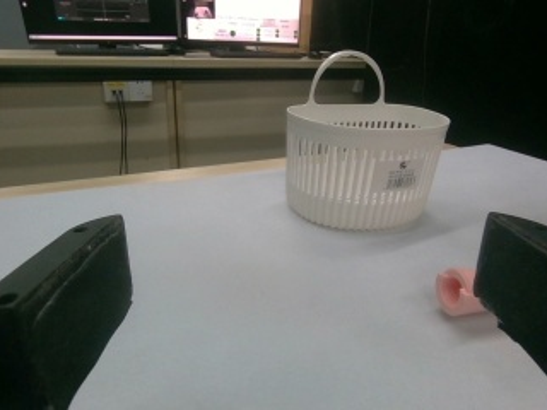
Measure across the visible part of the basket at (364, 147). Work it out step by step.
True size: about 14.1 cm
Edges: (287, 123), (435, 166)
Apparent size = sqrt((435 - 287)^2 + (166 - 123)^2) = 154 px
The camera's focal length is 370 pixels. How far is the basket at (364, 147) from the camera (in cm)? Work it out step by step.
Distance from the camera = focal length * true size / apparent size = 370 * 14.1 / 154 = 33.9 cm
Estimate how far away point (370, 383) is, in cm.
19.9
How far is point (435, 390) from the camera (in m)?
0.196
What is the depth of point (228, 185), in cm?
44.3
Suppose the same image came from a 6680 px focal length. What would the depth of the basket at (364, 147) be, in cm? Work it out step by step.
Distance from the camera = focal length * true size / apparent size = 6680 * 14.1 / 154 = 611.6 cm
